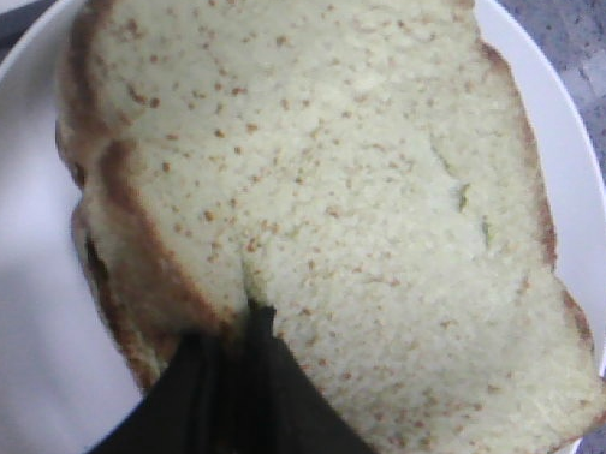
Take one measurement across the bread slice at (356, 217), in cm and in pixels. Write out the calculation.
Real size ≈ 10.9 cm
Edges: (99, 298), (537, 160)
Size in pixels = √((537 - 99)² + (298 - 160)²) = 459 px
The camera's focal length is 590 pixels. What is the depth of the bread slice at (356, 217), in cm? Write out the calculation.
Distance from the camera = focal length × real size / size in pixels = 590 × 10.9 / 459 = 14.0 cm
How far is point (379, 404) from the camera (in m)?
0.133
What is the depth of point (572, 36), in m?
0.200
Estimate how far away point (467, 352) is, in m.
0.139
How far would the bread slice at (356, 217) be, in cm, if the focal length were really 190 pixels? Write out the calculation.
Distance from the camera = focal length × real size / size in pixels = 190 × 10.9 / 459 = 4.5 cm
